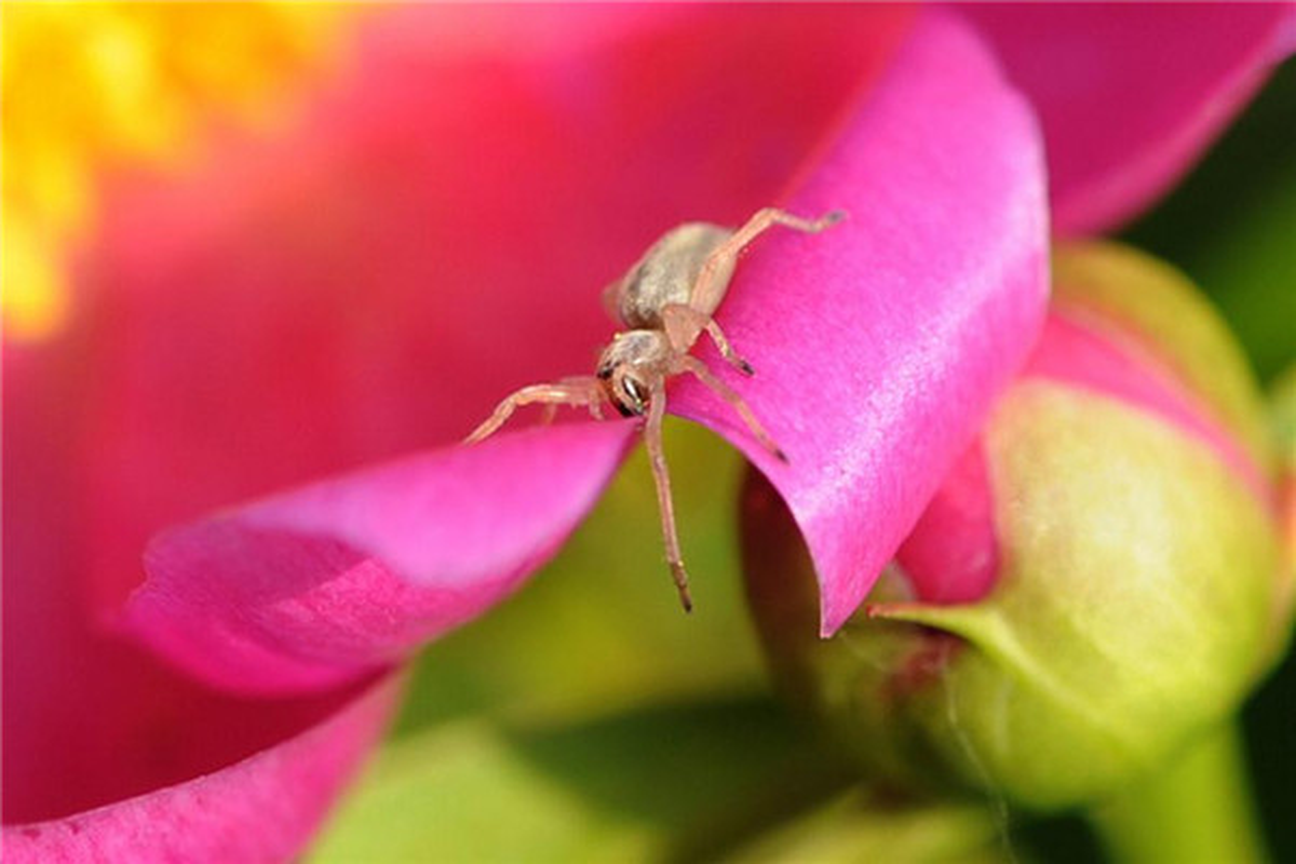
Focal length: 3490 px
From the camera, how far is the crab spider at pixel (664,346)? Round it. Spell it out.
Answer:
Five inches.
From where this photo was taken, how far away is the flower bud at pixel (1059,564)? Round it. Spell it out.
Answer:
Five inches.
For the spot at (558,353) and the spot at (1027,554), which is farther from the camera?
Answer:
The spot at (558,353).
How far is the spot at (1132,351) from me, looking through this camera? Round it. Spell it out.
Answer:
Five inches.
